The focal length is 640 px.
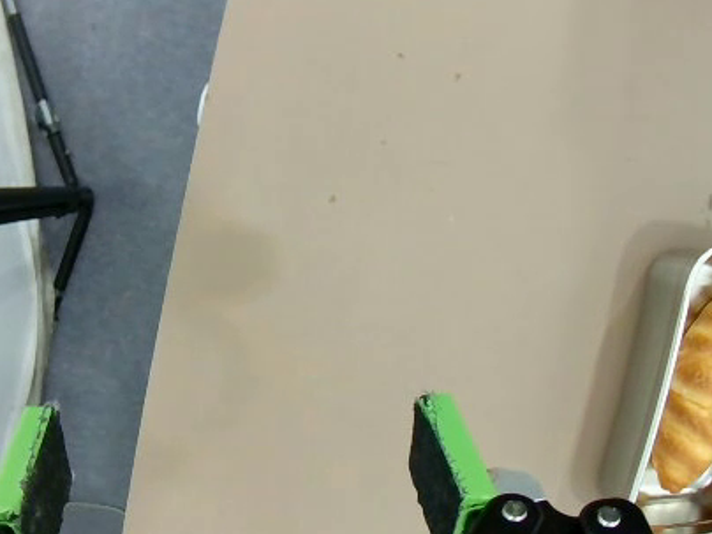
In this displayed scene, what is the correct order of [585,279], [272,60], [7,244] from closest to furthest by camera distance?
[272,60] < [585,279] < [7,244]

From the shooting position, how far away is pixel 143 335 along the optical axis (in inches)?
51.77

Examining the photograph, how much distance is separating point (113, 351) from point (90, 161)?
41.8cm

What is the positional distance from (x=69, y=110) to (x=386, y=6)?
111.8 cm

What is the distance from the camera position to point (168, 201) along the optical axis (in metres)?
1.284

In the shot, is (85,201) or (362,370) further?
(85,201)

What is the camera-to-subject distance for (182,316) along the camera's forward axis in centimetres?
34.0

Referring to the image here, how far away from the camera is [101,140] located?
1.255 meters

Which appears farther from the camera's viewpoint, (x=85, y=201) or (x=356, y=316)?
(x=85, y=201)

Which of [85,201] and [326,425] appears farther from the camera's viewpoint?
[85,201]

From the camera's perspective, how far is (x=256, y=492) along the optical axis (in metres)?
0.359

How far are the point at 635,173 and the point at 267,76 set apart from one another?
0.226 metres

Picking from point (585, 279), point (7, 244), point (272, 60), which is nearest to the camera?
point (272, 60)

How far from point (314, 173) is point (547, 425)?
0.683ft

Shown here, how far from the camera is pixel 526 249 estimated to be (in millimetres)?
361

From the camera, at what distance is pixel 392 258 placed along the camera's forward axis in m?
0.351

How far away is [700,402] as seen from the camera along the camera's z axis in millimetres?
350

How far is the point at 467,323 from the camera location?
1.188 ft

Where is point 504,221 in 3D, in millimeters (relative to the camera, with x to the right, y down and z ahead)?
(85, -25, 357)

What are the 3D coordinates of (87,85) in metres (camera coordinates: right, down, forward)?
(-0.564, -0.388, 1.237)

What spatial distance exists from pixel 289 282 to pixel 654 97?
0.251m

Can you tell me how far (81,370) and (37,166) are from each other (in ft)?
1.532

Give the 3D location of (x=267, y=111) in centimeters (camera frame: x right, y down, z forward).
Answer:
(-4.6, -8.3, 33.2)
